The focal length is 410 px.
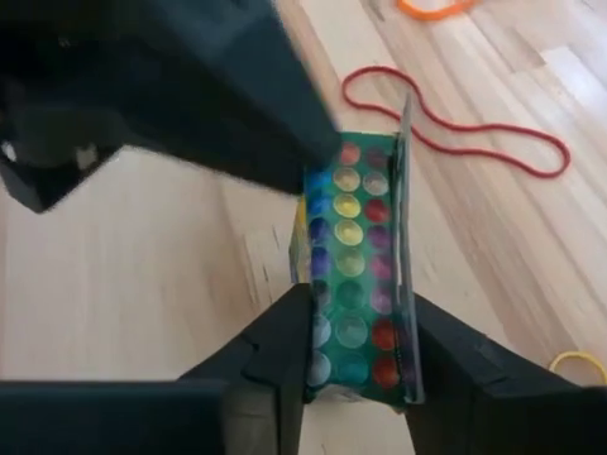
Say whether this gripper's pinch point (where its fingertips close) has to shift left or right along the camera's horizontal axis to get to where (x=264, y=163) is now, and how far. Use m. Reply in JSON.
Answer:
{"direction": "left", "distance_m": 0.025}

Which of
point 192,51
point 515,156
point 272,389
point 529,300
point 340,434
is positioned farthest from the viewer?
point 515,156

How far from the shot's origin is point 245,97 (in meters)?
0.09

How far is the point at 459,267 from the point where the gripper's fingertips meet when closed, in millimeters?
118

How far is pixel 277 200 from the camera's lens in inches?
9.23

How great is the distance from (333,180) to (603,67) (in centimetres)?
27.0

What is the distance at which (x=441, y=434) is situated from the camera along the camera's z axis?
0.07m

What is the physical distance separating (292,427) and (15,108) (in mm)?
107

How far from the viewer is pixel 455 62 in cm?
27.7

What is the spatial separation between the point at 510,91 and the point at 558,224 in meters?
0.10

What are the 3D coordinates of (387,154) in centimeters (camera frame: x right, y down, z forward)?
(2.2, -1.9, 10.7)

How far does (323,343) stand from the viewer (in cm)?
8.5

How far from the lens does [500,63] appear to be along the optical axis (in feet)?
0.90

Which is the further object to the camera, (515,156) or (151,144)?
(515,156)

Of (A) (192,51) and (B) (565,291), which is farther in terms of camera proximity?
(B) (565,291)

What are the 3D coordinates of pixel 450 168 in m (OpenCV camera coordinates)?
(0.086, -0.034, 0.236)

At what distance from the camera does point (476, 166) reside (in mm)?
235

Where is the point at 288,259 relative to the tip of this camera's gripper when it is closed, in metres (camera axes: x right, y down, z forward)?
(-0.022, -0.002, 0.107)

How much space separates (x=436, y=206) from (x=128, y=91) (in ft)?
0.55

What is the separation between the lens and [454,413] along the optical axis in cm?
6.6

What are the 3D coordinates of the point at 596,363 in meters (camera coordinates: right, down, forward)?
(0.133, 0.062, 0.179)

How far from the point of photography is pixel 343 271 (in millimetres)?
93

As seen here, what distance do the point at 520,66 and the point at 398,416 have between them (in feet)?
0.79

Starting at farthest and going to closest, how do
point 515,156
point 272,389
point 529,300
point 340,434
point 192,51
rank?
point 515,156, point 529,300, point 340,434, point 192,51, point 272,389

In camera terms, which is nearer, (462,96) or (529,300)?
(529,300)

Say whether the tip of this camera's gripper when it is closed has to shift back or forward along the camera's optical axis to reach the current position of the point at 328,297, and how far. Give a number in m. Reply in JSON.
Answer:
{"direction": "back", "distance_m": 0.018}

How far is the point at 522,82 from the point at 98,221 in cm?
28.0
